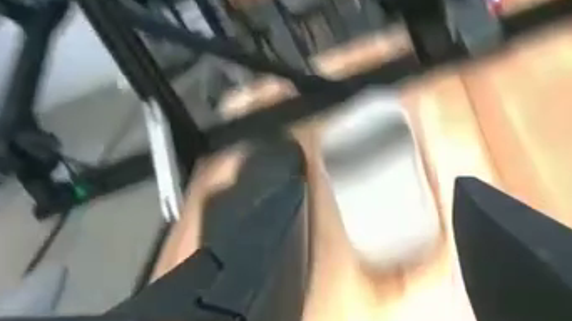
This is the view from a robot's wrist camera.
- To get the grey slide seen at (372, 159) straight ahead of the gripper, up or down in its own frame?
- down
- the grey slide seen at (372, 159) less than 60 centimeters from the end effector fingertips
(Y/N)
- Y
